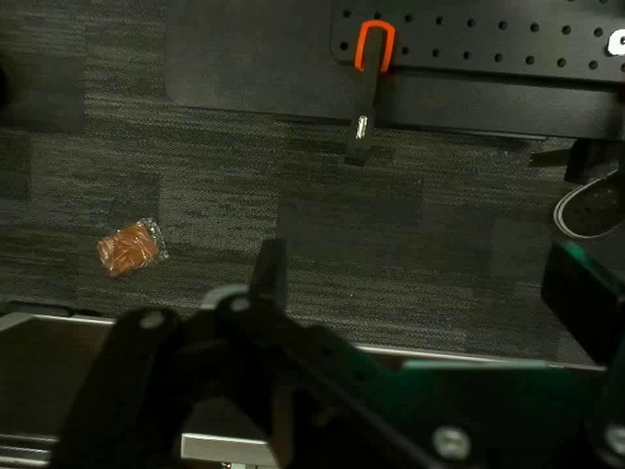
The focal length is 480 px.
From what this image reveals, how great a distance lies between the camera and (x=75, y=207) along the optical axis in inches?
51.10

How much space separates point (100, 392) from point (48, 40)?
1.449m

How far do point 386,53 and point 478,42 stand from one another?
76mm

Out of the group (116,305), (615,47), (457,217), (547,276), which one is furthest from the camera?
(116,305)

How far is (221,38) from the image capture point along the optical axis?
435 mm

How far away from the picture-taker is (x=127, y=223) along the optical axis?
1284 millimetres

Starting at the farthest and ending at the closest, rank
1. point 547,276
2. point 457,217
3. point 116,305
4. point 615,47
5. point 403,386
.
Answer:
point 116,305, point 457,217, point 615,47, point 547,276, point 403,386

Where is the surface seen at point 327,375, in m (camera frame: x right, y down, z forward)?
(0.003, 0.025, 0.083)

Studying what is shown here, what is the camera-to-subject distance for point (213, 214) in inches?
49.40

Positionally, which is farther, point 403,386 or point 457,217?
point 457,217

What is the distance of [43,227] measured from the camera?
131.4 cm

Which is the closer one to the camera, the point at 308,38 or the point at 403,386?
the point at 403,386

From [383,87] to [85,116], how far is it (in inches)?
42.88

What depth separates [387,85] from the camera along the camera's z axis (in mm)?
420

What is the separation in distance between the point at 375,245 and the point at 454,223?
203 millimetres

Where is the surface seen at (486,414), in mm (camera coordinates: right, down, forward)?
(30, 31, 80)

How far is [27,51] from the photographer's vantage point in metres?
1.278

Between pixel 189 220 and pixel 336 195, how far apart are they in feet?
1.290

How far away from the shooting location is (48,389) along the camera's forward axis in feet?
2.508

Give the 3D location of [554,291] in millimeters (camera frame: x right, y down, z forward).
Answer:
(79, 19, 152)

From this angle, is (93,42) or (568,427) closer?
(568,427)

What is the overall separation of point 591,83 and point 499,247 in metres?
0.837

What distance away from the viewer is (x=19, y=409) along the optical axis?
69.7 cm
